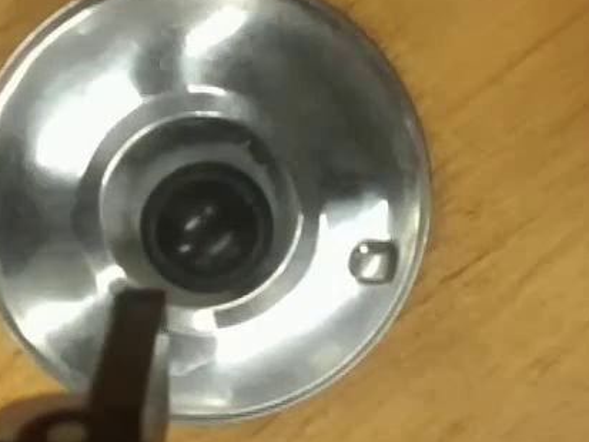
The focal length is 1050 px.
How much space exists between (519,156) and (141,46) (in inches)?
3.30

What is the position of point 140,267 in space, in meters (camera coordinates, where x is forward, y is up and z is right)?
(0.202, -0.009, -0.030)

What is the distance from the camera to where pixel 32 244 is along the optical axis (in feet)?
0.683

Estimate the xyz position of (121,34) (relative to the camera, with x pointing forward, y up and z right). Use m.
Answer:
(0.204, 0.037, -0.034)

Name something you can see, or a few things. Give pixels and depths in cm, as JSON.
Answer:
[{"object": "lid", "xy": [200, 139], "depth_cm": 20.4}]

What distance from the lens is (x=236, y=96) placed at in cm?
20.7

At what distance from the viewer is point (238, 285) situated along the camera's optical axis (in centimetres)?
20.7

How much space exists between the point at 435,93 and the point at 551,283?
0.165 feet

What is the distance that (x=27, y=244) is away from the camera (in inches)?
8.20

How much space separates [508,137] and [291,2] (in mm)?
56

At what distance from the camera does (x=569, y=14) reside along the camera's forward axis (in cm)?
22.1

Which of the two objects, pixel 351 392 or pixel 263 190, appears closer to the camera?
pixel 263 190

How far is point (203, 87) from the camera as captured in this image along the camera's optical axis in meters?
0.206

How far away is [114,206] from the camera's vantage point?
203mm

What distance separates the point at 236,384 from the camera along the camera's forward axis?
0.723 ft

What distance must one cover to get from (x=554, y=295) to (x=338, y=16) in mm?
79

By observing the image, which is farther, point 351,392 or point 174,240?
point 351,392
